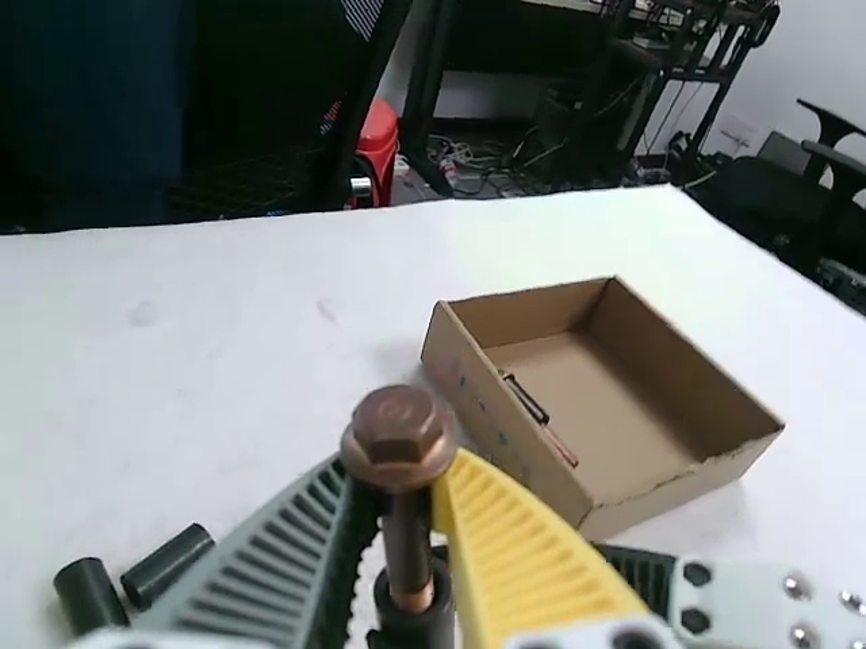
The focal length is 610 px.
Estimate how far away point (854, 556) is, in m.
0.343
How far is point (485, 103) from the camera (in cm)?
276.1
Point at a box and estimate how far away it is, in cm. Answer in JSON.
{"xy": [467, 384], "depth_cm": 34.9}
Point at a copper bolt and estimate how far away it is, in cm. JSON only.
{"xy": [395, 438], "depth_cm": 11.2}
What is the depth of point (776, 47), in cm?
237.6
